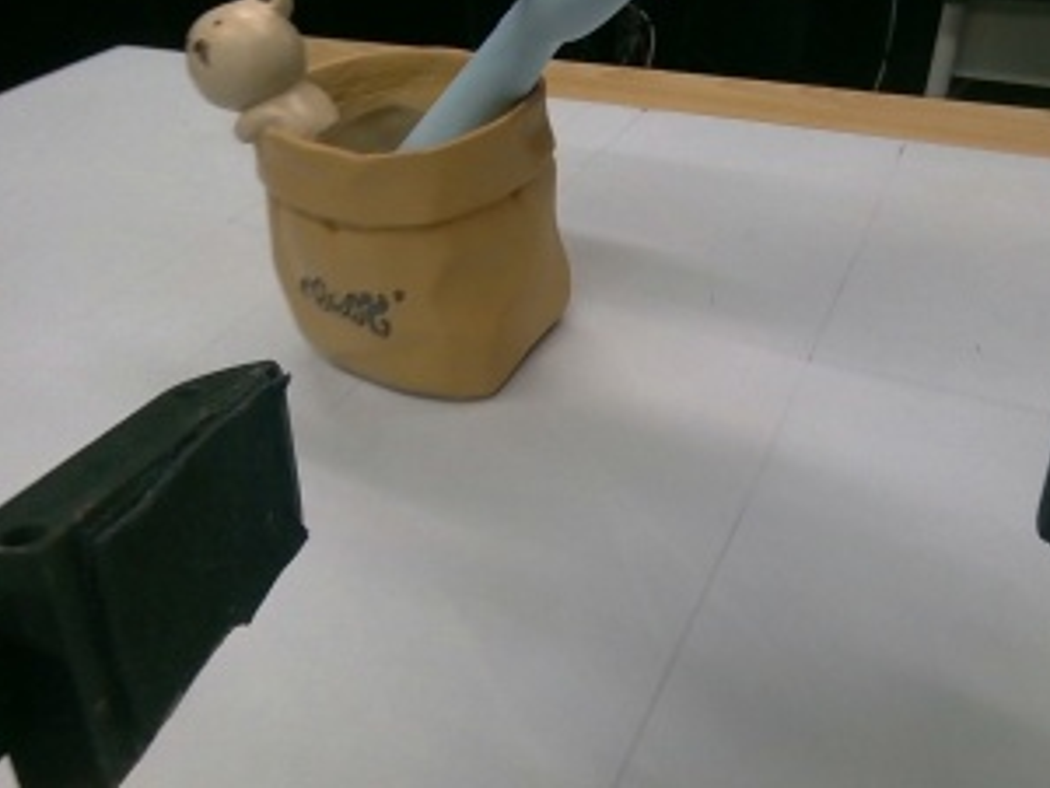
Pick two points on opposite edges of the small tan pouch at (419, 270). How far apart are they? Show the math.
Actual size ~ 9.8 cm
Edge pixels: (393, 55), (435, 392)
Apparent size = sqrt((435 - 393)**2 + (392 - 55)**2) = 340 px
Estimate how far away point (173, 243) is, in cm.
30.2
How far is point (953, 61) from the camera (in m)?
1.459
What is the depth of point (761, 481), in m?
0.188
